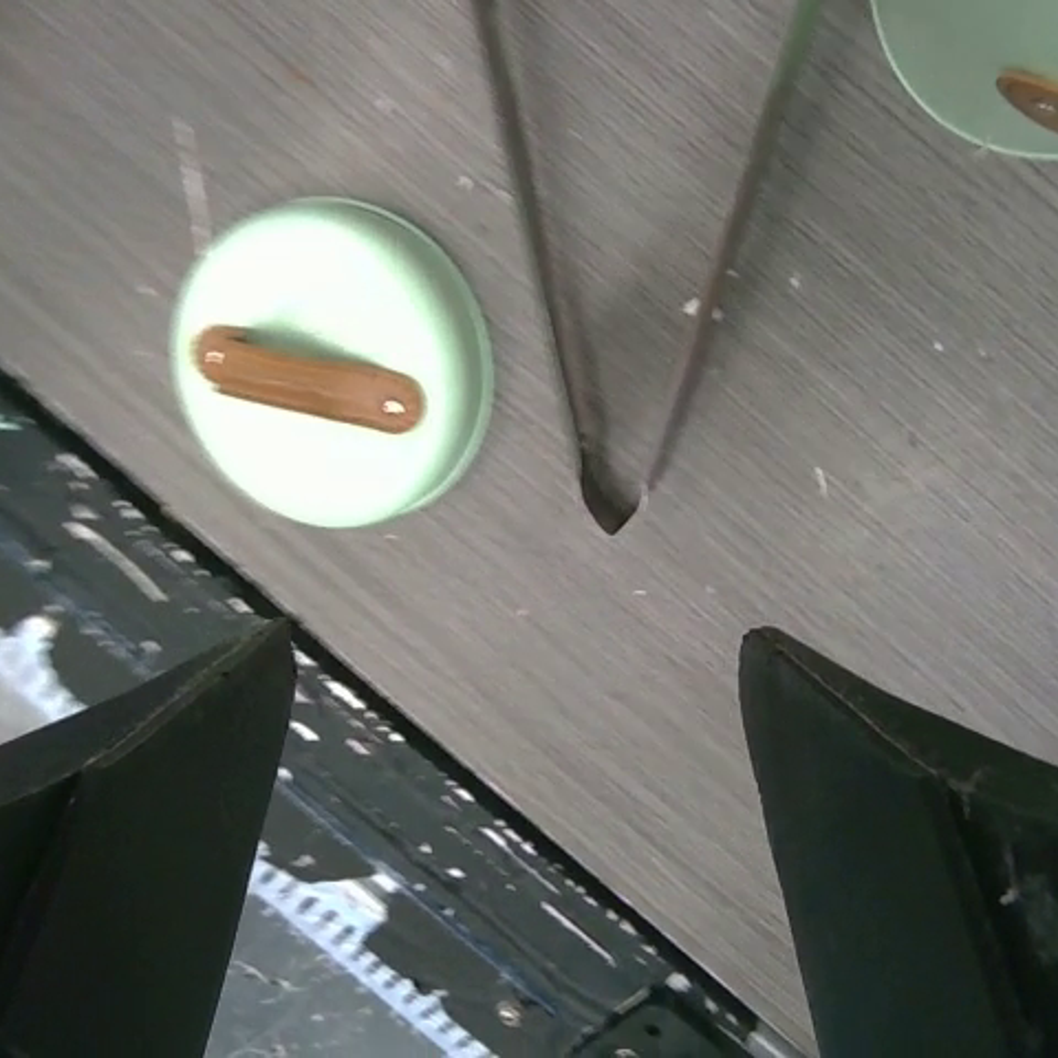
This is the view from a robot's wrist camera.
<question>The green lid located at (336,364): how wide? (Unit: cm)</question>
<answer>About 10.8cm across.</answer>
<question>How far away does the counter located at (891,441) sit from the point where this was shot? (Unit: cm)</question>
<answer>Looks like 26.0cm.</answer>
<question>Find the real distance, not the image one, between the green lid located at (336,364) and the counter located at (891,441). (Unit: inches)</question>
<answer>About 6.8in apart.</answer>
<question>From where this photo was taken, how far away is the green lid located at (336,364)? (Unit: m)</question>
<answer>The green lid located at (336,364) sits about 0.270m away.</answer>
